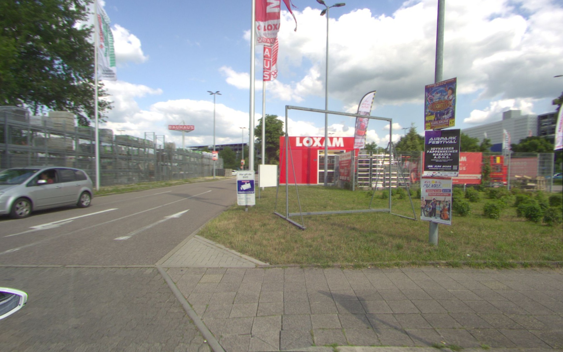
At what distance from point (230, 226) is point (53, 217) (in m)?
5.80

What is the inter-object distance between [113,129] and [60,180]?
54.3ft

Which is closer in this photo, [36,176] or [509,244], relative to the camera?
[509,244]

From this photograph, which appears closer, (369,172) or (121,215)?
(121,215)

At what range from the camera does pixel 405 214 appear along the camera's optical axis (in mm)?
9203

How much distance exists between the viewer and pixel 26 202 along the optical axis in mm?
8949

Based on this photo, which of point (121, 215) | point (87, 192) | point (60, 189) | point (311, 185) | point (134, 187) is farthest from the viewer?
point (134, 187)

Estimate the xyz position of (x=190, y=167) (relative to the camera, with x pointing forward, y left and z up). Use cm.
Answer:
(4473, 1422, 200)

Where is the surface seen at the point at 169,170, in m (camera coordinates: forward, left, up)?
(36.37, 14.15, 1.35)

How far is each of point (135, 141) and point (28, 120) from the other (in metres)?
12.3

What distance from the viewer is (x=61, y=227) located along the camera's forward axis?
23.0 feet

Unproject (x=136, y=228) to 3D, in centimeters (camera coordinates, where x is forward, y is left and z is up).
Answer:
(716, 361, -111)

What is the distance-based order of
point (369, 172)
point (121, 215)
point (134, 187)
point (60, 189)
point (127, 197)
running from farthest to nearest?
point (134, 187) → point (369, 172) → point (127, 197) → point (60, 189) → point (121, 215)

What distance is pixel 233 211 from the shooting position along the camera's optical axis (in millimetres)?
9239

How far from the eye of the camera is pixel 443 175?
5.40 m

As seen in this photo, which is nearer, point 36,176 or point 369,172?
point 36,176

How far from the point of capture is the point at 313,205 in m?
11.1

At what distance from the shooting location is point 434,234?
5.49 meters

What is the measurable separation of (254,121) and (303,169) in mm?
11819

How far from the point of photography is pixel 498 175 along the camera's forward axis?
666 inches

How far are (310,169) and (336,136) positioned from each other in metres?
3.06

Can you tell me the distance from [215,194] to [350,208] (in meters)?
9.14

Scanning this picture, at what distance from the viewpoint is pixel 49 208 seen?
34.9 feet
